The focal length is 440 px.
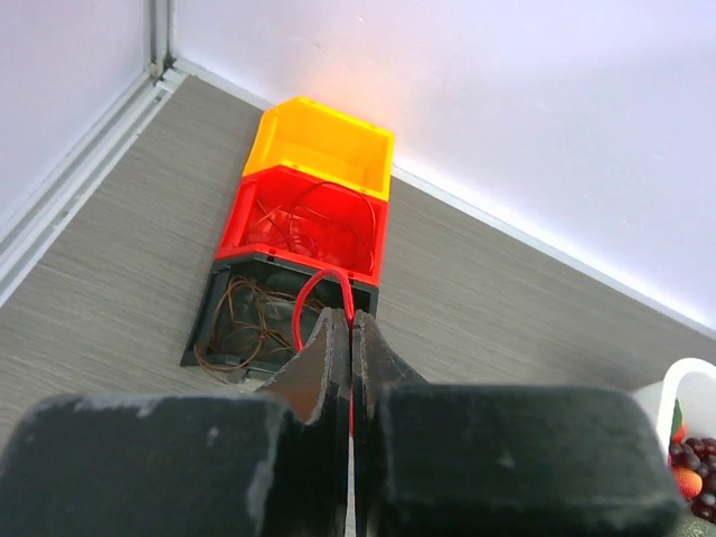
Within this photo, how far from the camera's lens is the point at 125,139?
1.782 ft

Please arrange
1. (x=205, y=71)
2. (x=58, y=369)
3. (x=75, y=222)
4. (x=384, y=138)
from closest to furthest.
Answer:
(x=58, y=369)
(x=75, y=222)
(x=384, y=138)
(x=205, y=71)

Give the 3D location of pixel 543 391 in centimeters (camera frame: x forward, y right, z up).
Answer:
(3.5, 1.5, -1.0)

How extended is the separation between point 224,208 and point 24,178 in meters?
0.21

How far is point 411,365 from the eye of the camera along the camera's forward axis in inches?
21.69

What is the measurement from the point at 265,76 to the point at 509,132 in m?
0.36

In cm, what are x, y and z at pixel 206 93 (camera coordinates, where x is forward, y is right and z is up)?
(61.9, -21.7, 25.2)

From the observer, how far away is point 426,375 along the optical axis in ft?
1.81

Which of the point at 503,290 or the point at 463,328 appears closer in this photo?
the point at 463,328

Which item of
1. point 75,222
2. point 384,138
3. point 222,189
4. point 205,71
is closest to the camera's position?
point 75,222

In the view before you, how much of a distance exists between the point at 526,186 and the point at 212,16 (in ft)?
1.68

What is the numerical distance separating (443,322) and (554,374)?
0.19m

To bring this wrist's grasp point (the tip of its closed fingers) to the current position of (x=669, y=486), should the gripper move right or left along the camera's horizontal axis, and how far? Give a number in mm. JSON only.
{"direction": "right", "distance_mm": 25}

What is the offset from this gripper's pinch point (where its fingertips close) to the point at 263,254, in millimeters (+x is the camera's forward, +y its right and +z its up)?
(305, -95, 35)

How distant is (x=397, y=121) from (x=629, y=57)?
29.3 centimetres

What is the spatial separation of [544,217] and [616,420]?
750 millimetres

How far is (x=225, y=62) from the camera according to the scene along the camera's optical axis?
2.084 ft

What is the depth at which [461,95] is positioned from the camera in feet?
1.91

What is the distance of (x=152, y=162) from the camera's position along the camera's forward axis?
0.54 metres

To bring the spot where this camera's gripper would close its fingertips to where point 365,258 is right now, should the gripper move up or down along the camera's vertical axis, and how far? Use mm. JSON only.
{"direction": "up", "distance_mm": 32}

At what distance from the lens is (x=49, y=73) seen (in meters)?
0.45

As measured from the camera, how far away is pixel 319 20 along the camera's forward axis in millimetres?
550

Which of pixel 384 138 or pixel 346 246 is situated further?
pixel 384 138

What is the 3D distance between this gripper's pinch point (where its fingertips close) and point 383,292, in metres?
0.43

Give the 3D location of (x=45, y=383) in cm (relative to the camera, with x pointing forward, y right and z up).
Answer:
(40.1, -29.0, -10.4)

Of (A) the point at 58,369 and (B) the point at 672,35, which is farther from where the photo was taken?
(B) the point at 672,35

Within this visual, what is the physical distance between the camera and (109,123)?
0.56 meters
